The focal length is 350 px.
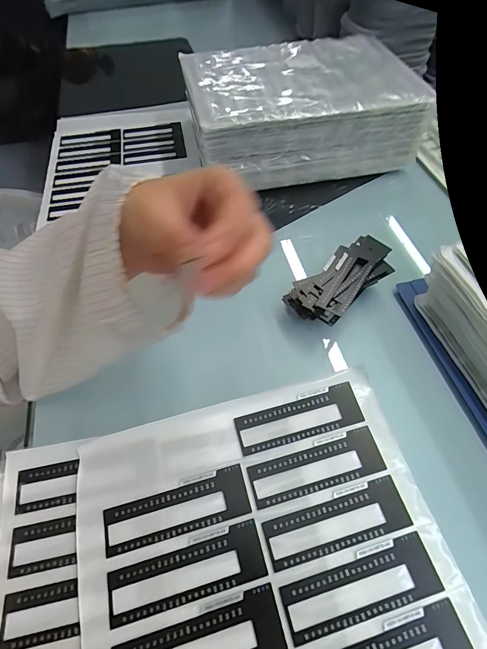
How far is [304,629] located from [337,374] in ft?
0.478

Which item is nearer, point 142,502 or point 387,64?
point 142,502

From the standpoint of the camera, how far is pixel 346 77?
0.427 m

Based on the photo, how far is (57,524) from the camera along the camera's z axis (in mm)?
212

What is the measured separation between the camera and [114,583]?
0.641 ft

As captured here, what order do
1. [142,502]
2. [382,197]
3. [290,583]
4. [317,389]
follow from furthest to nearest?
[382,197] > [317,389] > [142,502] > [290,583]

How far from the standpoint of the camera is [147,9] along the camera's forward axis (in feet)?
2.709

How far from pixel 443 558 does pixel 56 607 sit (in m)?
0.218

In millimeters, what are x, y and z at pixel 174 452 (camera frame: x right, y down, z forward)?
(-45, 85, 232)

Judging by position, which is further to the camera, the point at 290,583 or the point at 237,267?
the point at 290,583

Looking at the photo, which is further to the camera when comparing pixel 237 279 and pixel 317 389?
pixel 317 389

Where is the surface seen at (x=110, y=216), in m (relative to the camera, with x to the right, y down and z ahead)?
(-0.078, -0.063, 0.204)

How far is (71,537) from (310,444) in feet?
0.514

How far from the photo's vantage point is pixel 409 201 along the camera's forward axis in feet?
1.640

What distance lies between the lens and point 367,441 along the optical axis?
9.28 inches

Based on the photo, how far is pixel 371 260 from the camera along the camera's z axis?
1.086ft

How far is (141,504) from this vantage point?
0.216 metres

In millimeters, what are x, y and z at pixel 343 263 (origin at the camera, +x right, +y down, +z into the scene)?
(95, -58, 334)

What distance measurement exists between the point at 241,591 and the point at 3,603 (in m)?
0.131

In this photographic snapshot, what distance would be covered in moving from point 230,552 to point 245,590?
0.019 m

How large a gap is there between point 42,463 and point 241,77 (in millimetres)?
454

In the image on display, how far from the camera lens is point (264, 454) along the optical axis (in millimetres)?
232

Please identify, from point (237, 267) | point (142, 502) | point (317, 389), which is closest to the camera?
point (237, 267)
